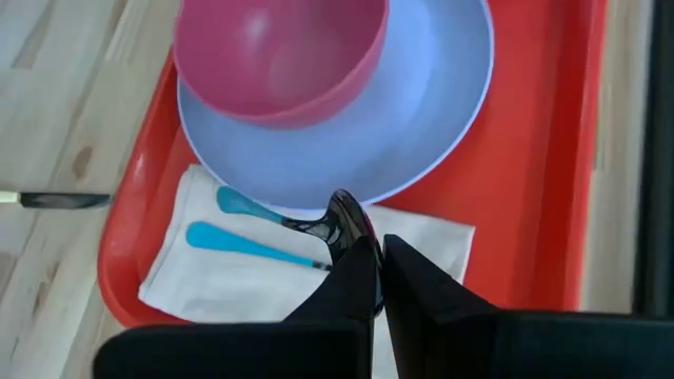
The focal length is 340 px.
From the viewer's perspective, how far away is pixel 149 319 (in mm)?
267

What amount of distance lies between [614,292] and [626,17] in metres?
0.223

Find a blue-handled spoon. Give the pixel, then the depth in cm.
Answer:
(263, 211), 27.3 cm

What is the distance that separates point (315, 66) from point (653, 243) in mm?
280

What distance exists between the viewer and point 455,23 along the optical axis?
27.2 cm

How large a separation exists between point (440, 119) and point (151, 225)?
263mm

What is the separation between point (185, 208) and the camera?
286mm

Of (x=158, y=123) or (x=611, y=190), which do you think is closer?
(x=611, y=190)

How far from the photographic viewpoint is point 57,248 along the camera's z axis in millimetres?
313

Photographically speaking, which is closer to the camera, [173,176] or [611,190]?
[611,190]

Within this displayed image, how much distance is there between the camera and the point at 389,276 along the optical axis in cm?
8.5

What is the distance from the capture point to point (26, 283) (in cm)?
31.0

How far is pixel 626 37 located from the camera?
275 mm

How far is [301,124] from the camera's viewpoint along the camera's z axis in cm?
23.2

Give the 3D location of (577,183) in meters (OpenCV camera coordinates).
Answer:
(0.159, -0.004, 0.230)

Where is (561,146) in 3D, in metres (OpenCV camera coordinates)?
(0.160, -0.031, 0.248)

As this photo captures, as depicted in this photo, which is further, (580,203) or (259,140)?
(259,140)

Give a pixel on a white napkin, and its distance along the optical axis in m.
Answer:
(211, 282), 0.271 m

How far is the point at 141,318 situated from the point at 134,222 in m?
0.085
